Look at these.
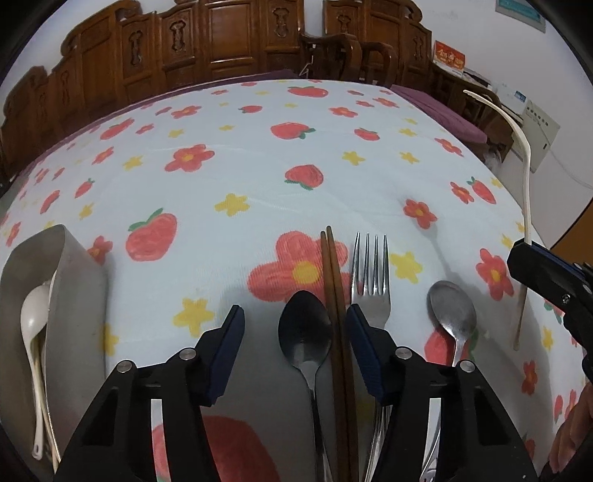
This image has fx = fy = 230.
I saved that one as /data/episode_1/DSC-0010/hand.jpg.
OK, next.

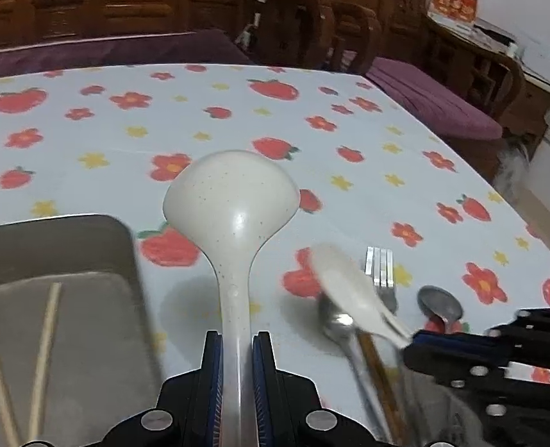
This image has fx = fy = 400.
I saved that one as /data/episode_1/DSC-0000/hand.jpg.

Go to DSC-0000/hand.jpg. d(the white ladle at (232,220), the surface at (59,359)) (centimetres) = 16
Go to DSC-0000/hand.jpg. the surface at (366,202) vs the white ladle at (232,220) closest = white ladle at (232,220)
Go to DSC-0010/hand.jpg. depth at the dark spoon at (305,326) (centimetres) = 11
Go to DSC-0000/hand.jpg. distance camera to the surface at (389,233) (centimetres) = 38
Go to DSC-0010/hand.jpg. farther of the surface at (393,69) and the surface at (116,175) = surface at (393,69)
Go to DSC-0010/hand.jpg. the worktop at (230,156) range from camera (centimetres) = 22
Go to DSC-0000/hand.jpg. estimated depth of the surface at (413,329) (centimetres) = 30
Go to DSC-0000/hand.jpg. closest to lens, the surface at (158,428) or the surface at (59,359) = surface at (158,428)
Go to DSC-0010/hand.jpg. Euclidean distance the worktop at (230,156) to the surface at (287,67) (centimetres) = 99
